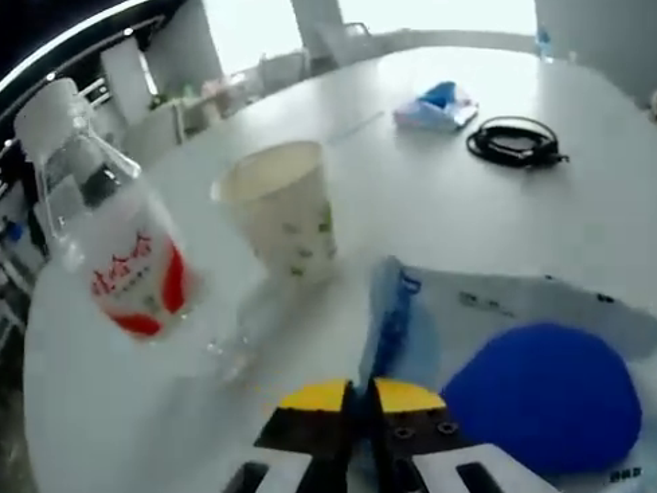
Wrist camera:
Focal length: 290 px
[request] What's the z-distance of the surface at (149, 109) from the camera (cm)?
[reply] 253.2 centimetres
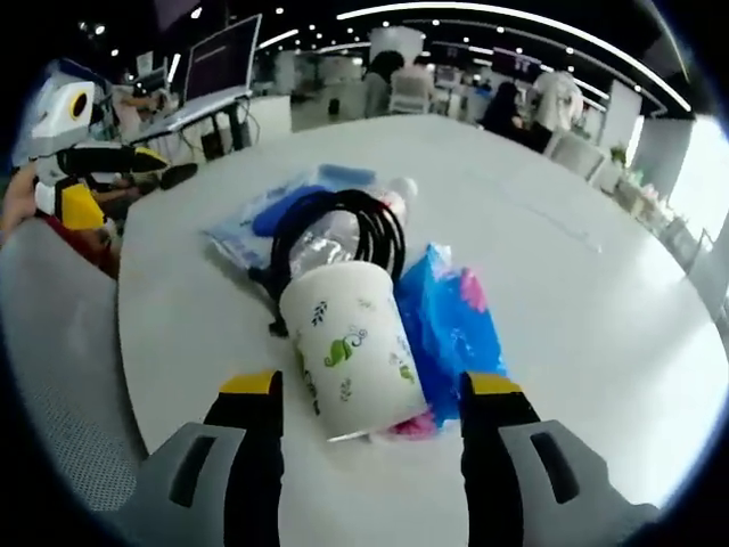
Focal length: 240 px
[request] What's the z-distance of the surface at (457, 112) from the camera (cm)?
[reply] 285.0 centimetres
